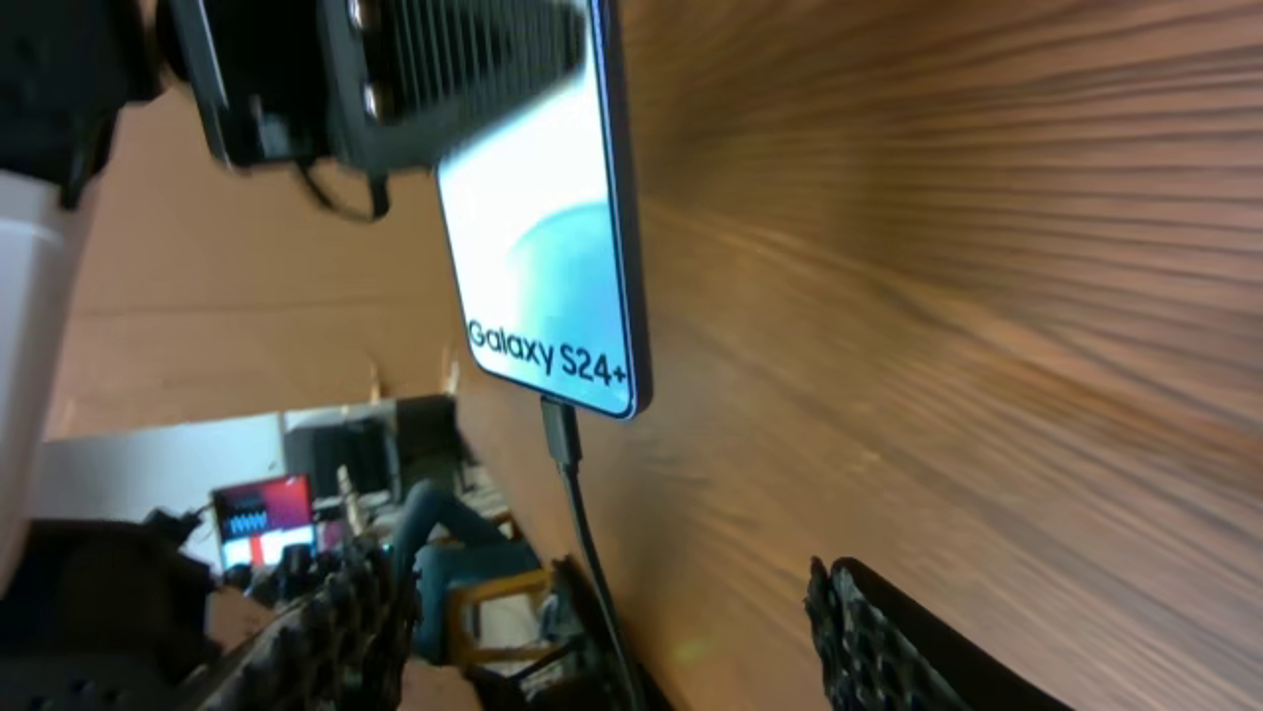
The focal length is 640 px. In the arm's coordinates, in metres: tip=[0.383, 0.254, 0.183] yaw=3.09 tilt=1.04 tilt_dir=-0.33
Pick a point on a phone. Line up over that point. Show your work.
Phone: pixel (537, 184)
Spot straight below the gripper: (1170, 409)
Error right in the picture: about -0.074 m
Error up in the picture: about 0.063 m
Picture right, in the arm's axes = (cos(yaw), sin(yaw)) = (cos(3.09), sin(3.09)) = (-0.999, 0.052)
Picture up, in the arm's axes = (-sin(yaw), cos(yaw)) = (-0.052, -0.999)
Move = error right * picture right + error up * picture up = -0.074 * (-0.999, 0.052) + 0.063 * (-0.052, -0.999) = (0.071, -0.067) m
New position = tip + move = (0.383, 0.254) + (0.071, -0.067) = (0.454, 0.187) m
Distance to move = sqrt(0.071^2 + (-0.067)^2) = 0.098 m
Lined up before the move (within 0.02 m)? 0.098 >= 0.02, so no
